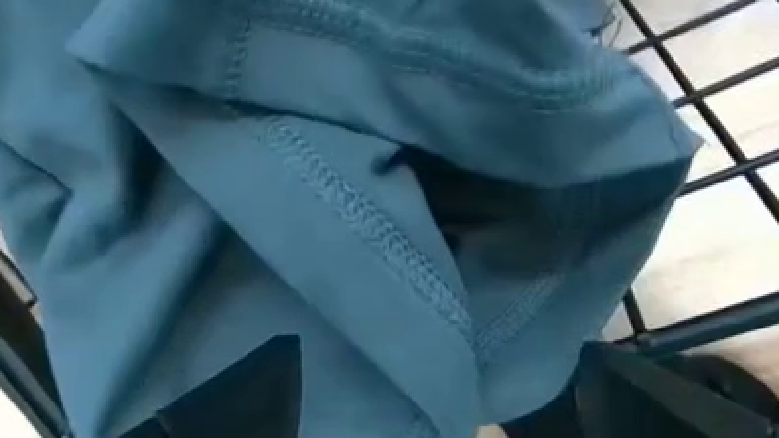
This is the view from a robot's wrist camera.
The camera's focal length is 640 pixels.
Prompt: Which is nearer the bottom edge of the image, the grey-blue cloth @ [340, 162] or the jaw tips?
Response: the jaw tips

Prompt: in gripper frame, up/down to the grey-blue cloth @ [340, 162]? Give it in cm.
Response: up by 3.3 cm

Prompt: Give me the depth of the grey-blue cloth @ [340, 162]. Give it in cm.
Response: 11.7 cm

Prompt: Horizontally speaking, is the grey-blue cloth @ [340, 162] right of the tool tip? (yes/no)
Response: no

